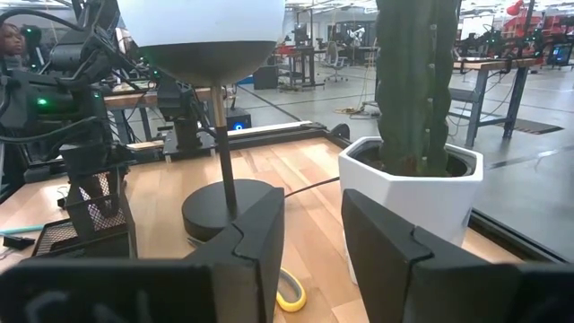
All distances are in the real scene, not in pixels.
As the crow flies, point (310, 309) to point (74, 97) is 17 inches.
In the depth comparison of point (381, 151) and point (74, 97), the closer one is point (381, 151).
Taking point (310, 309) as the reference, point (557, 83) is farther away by 199 inches.
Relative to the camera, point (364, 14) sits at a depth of 195 inches.
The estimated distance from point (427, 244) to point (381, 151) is 10 inches.
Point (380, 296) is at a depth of 3 inches.
